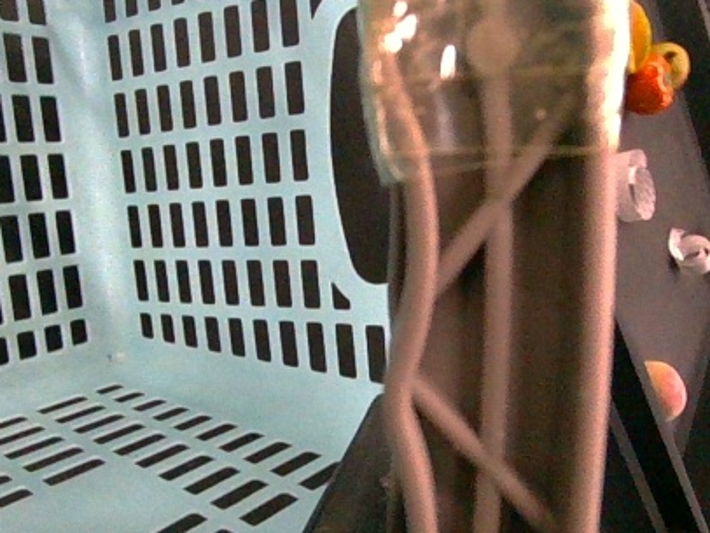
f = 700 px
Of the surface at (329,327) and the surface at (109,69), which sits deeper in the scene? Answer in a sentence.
Between the surface at (329,327) and the surface at (109,69), the more distant from the lens is the surface at (109,69).
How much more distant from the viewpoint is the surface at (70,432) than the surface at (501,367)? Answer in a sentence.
The surface at (70,432) is more remote from the camera than the surface at (501,367) by 241 millimetres.
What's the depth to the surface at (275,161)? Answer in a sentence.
As far as I can tell, the surface at (275,161) is 302 millimetres from the camera.
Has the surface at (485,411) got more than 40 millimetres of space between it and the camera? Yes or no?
Yes.
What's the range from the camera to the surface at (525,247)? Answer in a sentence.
As far as I can tell, the surface at (525,247) is 69 millimetres from the camera.
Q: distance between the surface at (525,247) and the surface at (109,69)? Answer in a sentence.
Taking depth into account, the surface at (525,247) and the surface at (109,69) are 317 millimetres apart.
